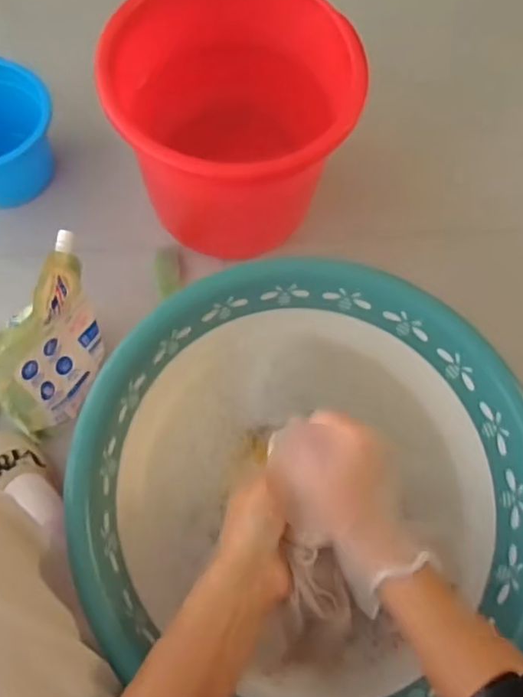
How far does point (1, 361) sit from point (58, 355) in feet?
0.294

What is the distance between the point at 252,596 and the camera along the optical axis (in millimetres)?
418

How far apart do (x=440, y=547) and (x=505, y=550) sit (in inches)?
2.28

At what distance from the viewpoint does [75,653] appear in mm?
414

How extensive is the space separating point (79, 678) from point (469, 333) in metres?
0.384

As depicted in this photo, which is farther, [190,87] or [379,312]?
[190,87]

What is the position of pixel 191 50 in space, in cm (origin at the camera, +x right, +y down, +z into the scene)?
(-9.9, -41.7, 81.0)

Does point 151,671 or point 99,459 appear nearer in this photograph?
point 151,671

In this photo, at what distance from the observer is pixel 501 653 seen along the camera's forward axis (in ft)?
1.235

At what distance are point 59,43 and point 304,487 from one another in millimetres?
1774

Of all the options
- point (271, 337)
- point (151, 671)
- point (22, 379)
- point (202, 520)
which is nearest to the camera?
point (151, 671)

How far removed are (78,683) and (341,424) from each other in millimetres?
240

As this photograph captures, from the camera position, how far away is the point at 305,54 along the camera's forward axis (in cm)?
79.8

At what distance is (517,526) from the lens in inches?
19.62

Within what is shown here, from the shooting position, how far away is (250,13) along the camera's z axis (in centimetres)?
77.5

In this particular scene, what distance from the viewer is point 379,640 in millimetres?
525

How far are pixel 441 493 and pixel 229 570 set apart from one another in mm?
237

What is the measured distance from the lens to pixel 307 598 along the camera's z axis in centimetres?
45.1

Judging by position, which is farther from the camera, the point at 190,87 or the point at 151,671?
the point at 190,87

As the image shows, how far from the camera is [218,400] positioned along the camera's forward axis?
58.7 centimetres

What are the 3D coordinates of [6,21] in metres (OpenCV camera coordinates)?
(-0.735, -0.943, 1.648)

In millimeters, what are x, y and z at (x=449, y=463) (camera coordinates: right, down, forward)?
(170, 102, 572)

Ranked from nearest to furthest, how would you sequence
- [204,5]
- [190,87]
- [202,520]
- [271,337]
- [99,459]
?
[99,459], [202,520], [271,337], [204,5], [190,87]
